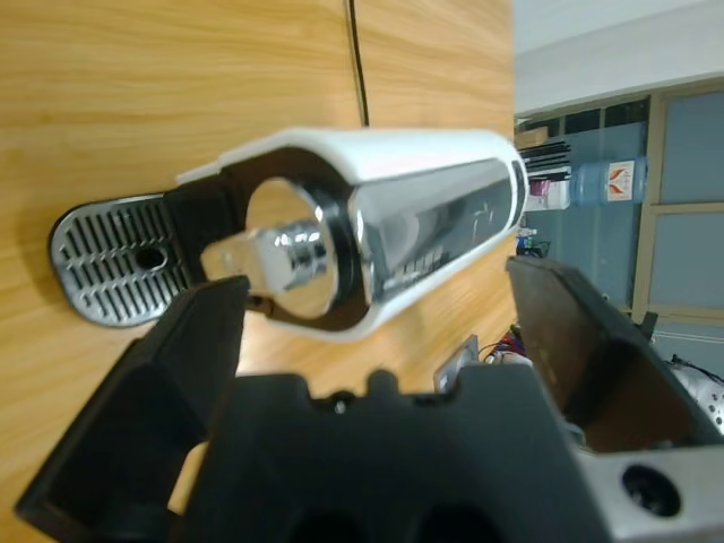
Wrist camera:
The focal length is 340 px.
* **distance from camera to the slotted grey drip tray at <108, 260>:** 22.0 centimetres
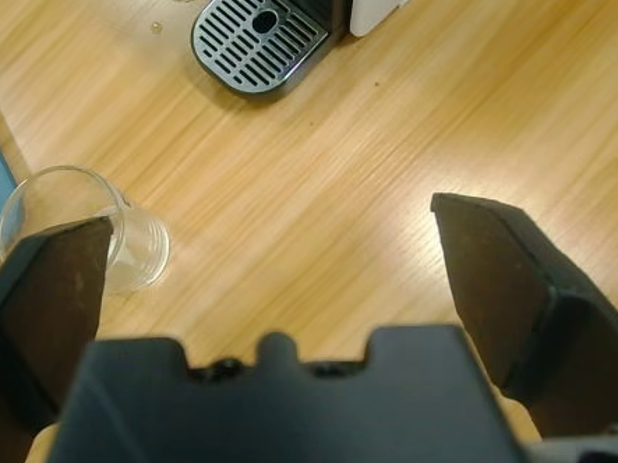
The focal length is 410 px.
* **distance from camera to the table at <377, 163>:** 30.7 centimetres
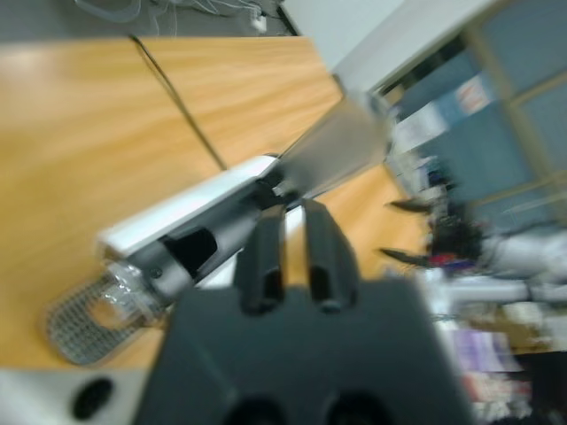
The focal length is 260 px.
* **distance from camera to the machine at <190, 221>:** 21.6 centimetres
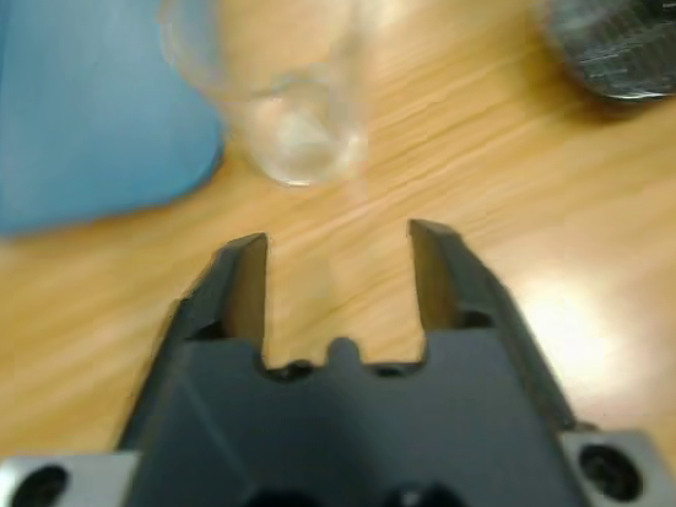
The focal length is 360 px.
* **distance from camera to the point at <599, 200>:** 18.0 centimetres
